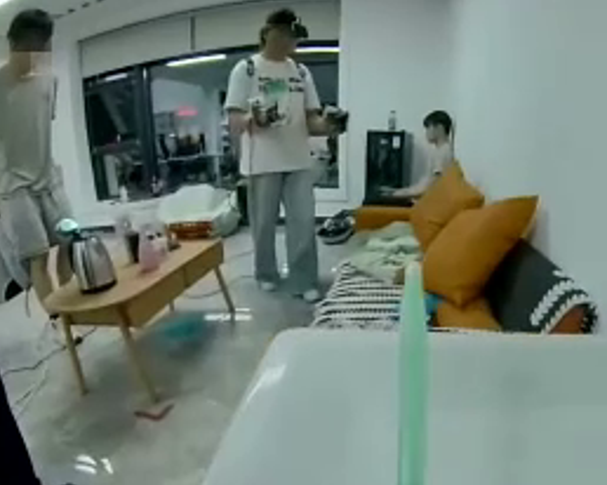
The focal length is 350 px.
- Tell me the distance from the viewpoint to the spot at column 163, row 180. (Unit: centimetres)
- 490.6 cm
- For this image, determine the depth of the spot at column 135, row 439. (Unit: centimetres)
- 120.3 cm
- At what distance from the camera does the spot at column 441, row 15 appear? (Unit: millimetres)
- 3179 mm
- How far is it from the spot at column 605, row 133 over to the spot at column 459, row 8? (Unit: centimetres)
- 241.8 cm
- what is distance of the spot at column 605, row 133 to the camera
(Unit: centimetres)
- 55.0 cm
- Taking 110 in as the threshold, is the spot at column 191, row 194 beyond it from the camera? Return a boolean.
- true
